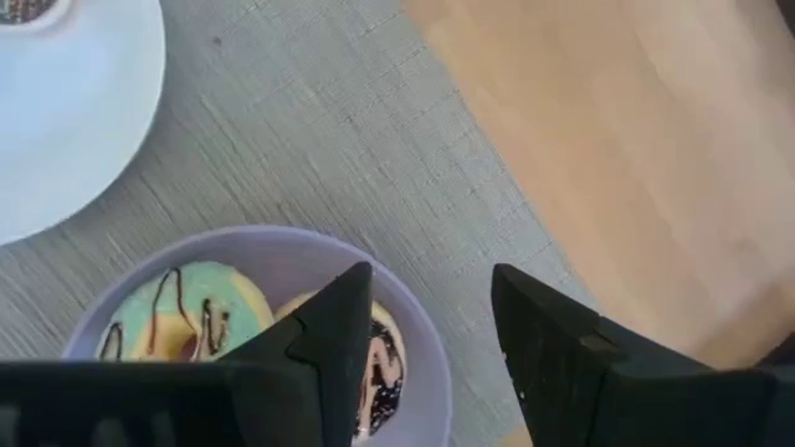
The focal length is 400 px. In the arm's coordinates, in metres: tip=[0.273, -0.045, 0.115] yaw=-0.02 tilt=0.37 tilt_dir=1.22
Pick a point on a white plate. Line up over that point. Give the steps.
White plate: at (81, 66)
Where the gripper would land: (391, 254)
Gap right in the picture ~ -0.159 m
Gap up in the picture ~ 0.097 m
Picture right, in the arm's axes = (cos(yaw), sin(yaw)) = (cos(-0.02), sin(-0.02)) = (1.000, -0.020)
Picture up, in the arm's axes = (-sin(yaw), cos(yaw)) = (0.020, 1.000)
Move = gap right * picture right + gap up * picture up = -0.159 * (1.000, -0.020) + 0.097 * (0.020, 1.000) = (-0.157, 0.100) m
New position = tip + move = (0.273, -0.045) + (-0.157, 0.100) = (0.116, 0.055) m
Length of the move = sqrt((-0.157)**2 + 0.100**2) = 0.186 m
Lined up before the move (within 0.02 m)? 0.186 >= 0.02, so no
